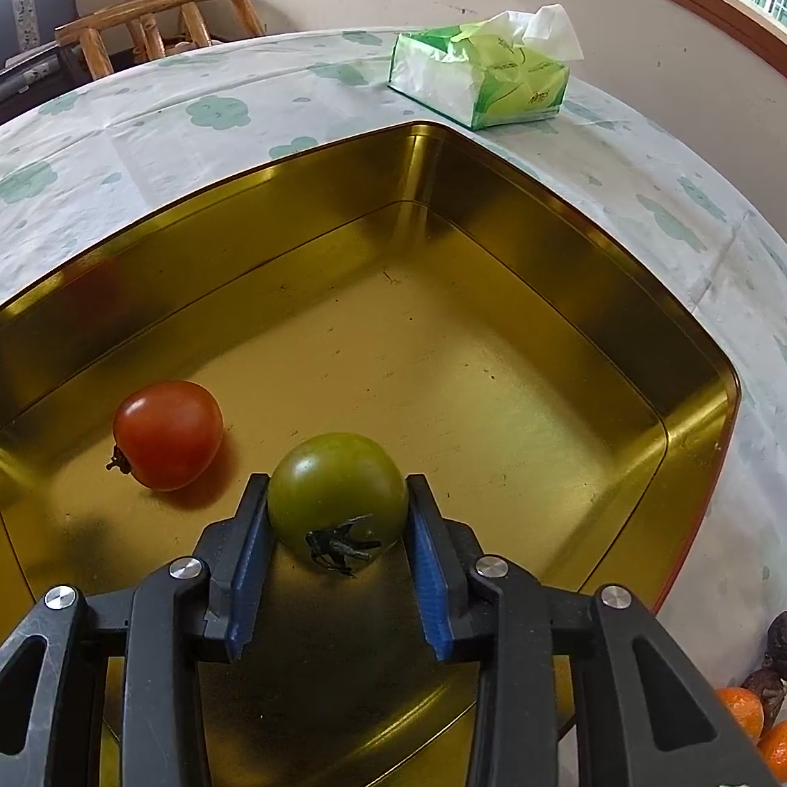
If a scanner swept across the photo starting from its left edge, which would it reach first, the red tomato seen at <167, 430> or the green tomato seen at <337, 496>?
the red tomato
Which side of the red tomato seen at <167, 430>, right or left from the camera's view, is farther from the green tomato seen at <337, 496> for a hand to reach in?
left
